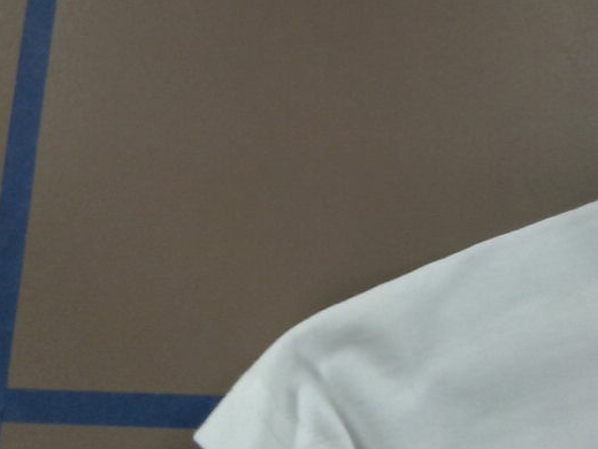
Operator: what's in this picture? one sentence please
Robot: a piece of white fabric, maybe part of a shirt, lies on a brown surface marked with blue tape lines.
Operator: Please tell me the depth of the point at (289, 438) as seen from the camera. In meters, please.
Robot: 0.158 m
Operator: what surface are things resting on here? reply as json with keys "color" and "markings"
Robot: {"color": "brown", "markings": "blue tape lines"}
